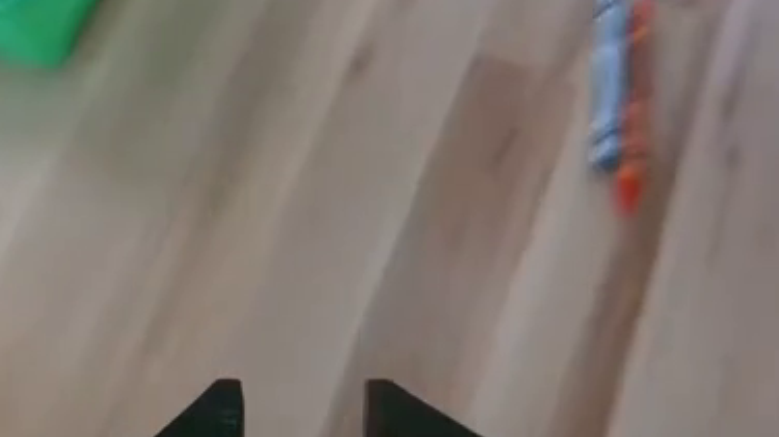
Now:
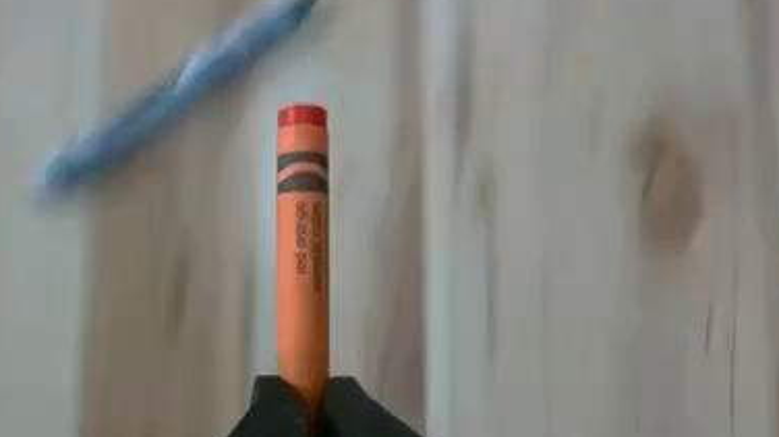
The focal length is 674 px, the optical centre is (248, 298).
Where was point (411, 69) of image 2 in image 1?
[699, 73]
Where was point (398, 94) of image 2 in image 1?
[686, 84]
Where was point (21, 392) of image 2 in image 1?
[384, 175]
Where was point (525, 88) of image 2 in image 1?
[778, 106]
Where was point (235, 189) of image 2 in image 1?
[558, 105]
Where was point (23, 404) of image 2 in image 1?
[383, 182]
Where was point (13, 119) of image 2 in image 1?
[428, 24]
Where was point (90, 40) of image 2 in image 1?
out of view
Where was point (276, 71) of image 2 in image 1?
[606, 48]
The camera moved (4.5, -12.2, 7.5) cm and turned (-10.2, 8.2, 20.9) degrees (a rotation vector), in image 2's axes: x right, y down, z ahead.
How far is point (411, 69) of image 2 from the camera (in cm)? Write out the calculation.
In image 1: (699, 73)
Lens distortion: small
Without the rotation = (699, 73) rotated by (10.2, -8.2, -20.9) degrees = (478, -183)
Shift in y = -183 - 69 = -252 px
Pixels from centre = -183 - 298 = -481 px
Depth = (focal length * move down - pixels from centre * move ahead) / shift = (674 * (-12.2) - (-481) * 7.5) / (-252) = (-8222.8 - (-3607.5)) / (-252) = -4615.3 / (-252) = 18.3 cm
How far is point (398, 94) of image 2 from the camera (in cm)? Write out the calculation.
In image 1: (686, 84)
Lens distortion: small
Without the rotation = (686, 84) rotated by (10.2, -8.2, -20.9) degrees = (469, -167)
Shift in y = -167 - 94 = -261 px
Pixels from centre = -167 - 298 = -465 px
Depth = (focal length * move down - pixels from centre * move ahead) / shift = (674 * (-12.2) - (-465) * 7.5) / (-261) = (-8222.8 - (-3487.5)) / (-261) = -4735.3 / (-261) = 18.1 cm
